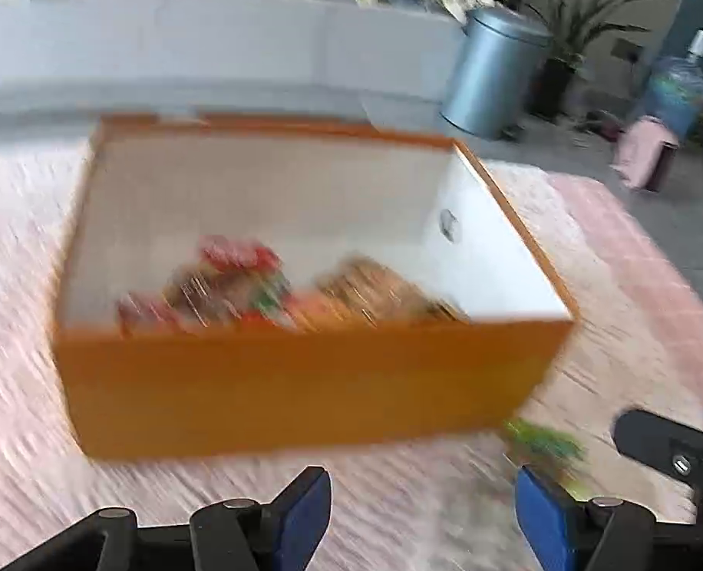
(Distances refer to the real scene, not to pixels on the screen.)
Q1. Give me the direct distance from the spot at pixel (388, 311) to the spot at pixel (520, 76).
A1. Roughly 1.5 metres in a straight line.

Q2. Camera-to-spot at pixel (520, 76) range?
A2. The depth is 1.6 metres.

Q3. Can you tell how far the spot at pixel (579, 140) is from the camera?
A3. Around 1.9 metres.

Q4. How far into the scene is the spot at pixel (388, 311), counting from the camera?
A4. Depth: 0.4 metres.

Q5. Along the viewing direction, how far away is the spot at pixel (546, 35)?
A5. Close to 1.5 metres.

